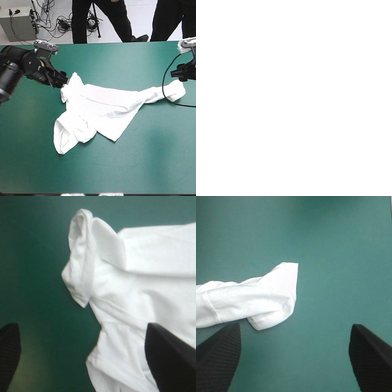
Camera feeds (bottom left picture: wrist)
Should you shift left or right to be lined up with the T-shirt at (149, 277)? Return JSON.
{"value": "right"}
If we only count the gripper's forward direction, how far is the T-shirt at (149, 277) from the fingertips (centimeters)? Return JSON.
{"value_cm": 20.4}
